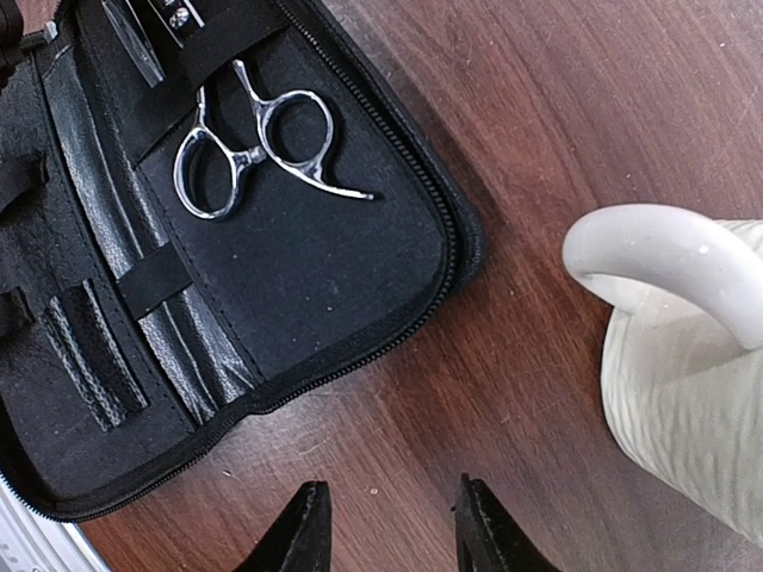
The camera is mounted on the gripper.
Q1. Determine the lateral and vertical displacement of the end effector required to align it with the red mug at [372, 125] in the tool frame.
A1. Not in the image

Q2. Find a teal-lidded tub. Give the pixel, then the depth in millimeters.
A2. No teal-lidded tub visible

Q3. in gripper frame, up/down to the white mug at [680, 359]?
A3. 35mm up

